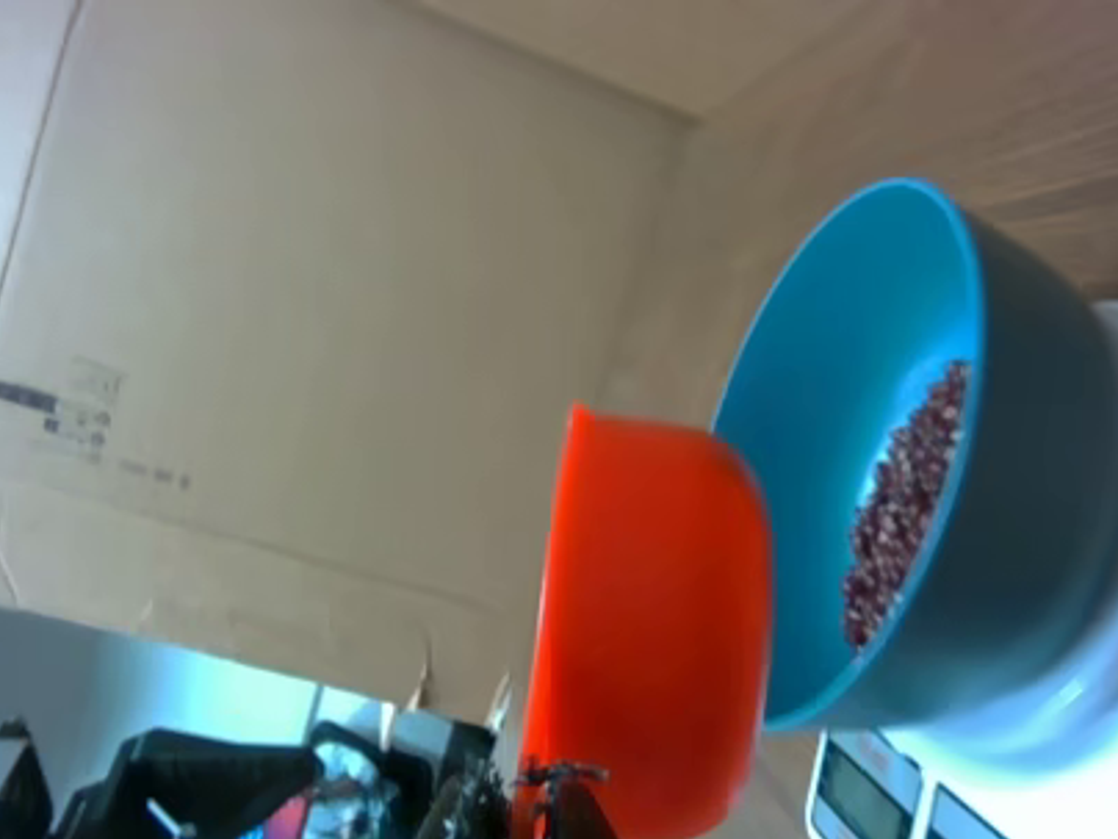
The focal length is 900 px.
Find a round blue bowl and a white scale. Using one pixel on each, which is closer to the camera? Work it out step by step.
Round blue bowl: at (911, 292), depth ~ 30.4 cm
White scale: at (997, 818), depth ~ 26.5 cm
Comparison: 26.5 < 30.4
Answer: white scale
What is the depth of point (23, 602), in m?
1.099
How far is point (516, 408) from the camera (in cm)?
106.6
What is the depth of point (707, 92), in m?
0.864
